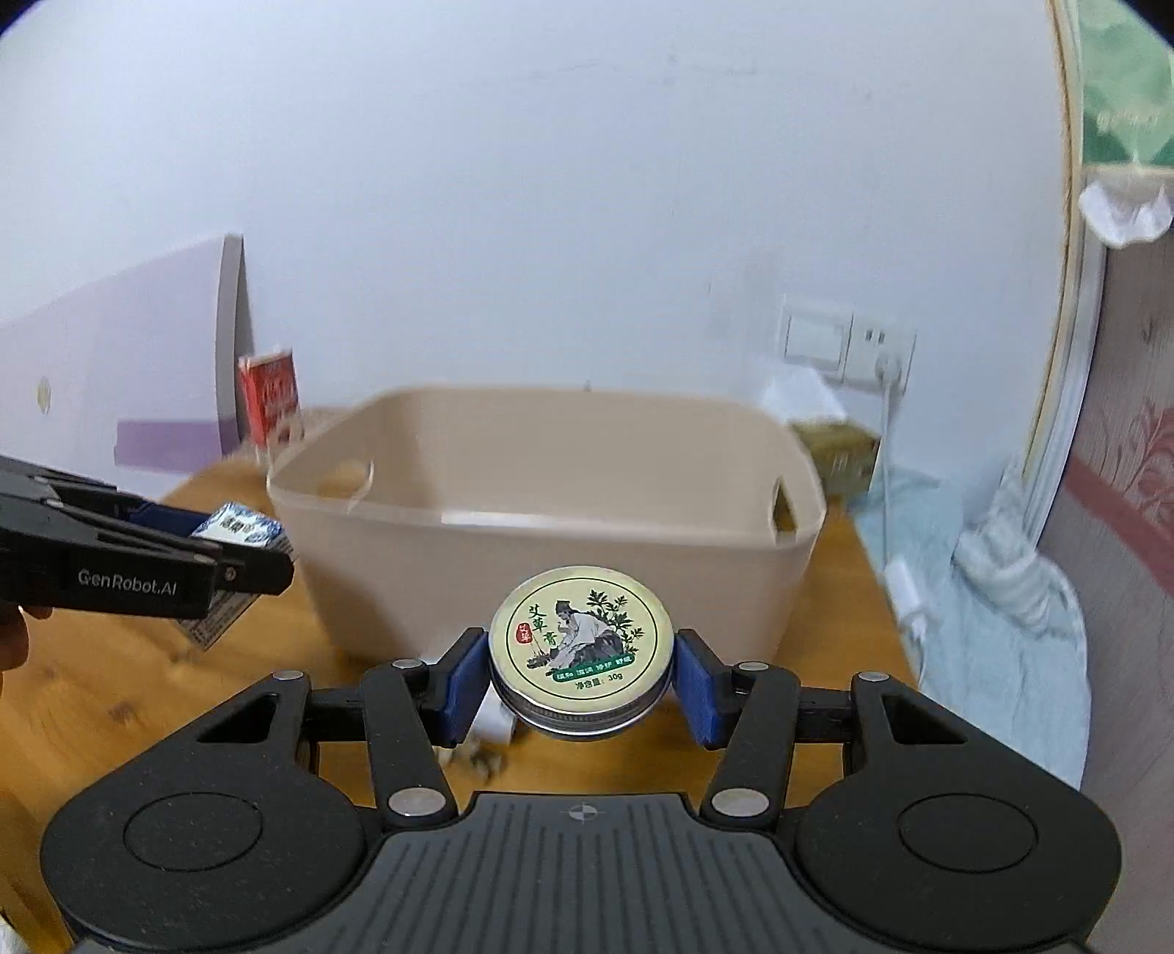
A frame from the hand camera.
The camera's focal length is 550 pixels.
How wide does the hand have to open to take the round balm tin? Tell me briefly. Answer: 1.8 inches
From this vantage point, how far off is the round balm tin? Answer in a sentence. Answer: I'd say 5.2 inches.
